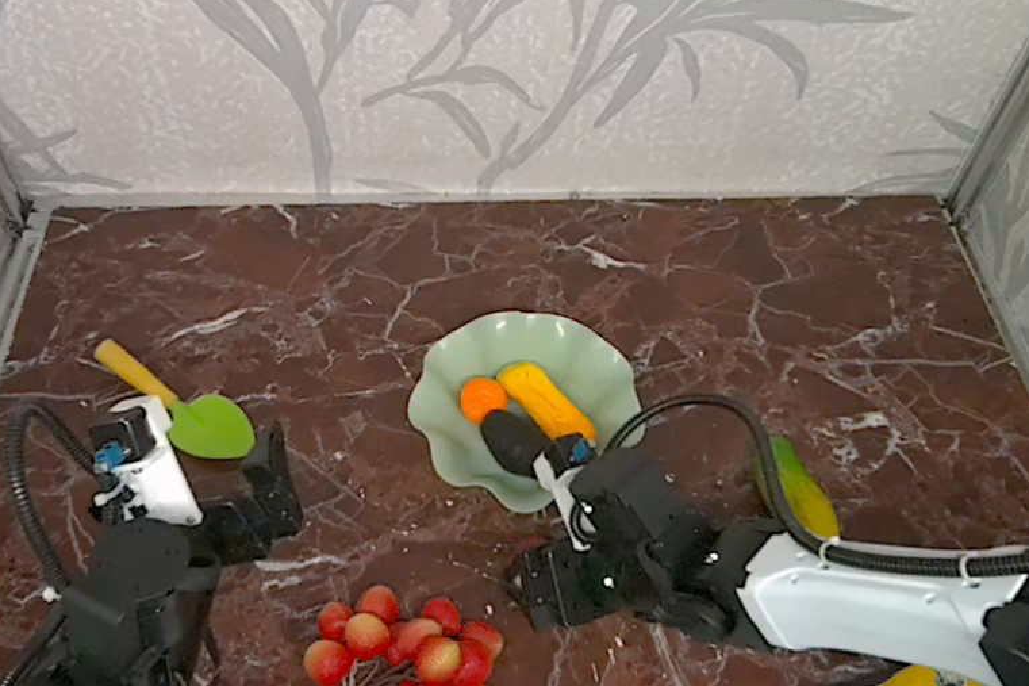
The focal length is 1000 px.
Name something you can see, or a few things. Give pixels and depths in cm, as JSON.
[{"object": "red fake cherry bunch", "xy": [432, 673], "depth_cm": 78.3}]
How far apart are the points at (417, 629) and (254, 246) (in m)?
0.536
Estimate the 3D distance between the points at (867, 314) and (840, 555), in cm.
62.6
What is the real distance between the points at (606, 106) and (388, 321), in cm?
36.6
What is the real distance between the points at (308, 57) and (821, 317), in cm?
65.2
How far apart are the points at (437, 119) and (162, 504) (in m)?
0.651
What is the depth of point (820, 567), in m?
0.601
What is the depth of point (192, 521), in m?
0.678
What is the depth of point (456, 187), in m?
1.268
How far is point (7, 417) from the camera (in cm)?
104.4
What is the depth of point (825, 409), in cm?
105.9
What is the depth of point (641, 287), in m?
1.166
